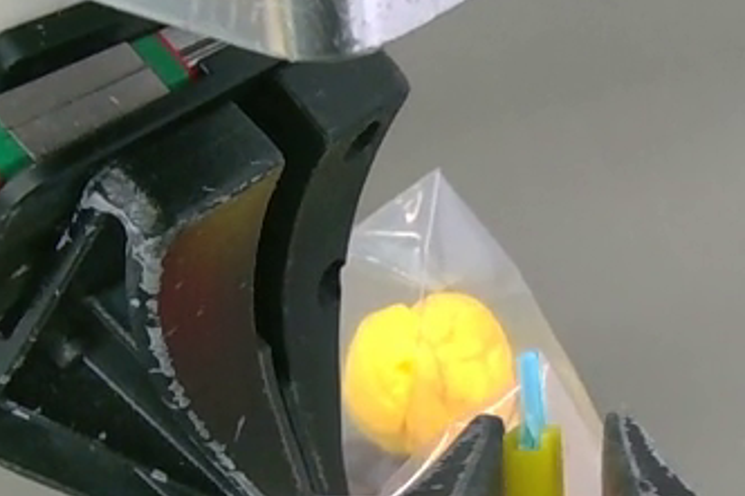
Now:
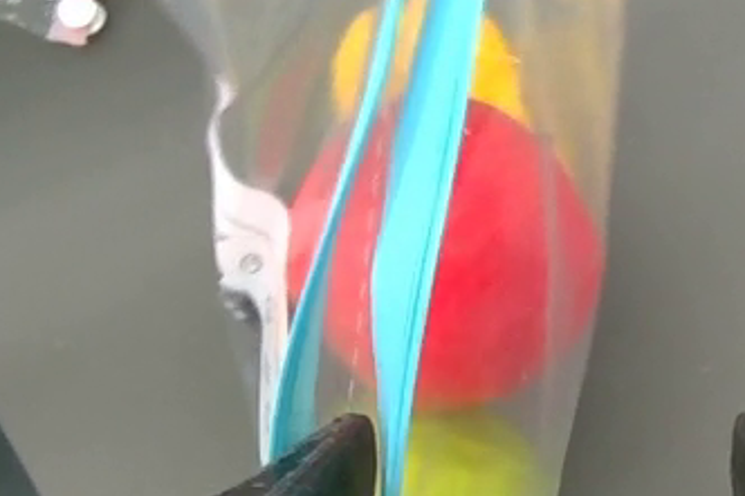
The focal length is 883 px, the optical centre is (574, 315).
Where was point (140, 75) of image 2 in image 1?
hidden
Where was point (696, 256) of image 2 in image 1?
out of view
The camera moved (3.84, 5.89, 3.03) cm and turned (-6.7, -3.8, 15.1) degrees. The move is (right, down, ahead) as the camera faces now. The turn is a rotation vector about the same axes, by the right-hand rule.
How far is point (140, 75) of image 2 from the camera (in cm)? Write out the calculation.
In image 1: hidden, so can't triangulate
Depth by eye ≈ 38.3 cm
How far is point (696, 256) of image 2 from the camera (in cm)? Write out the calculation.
In image 1: out of view, so can't triangulate
Depth by eye ≈ 38.4 cm
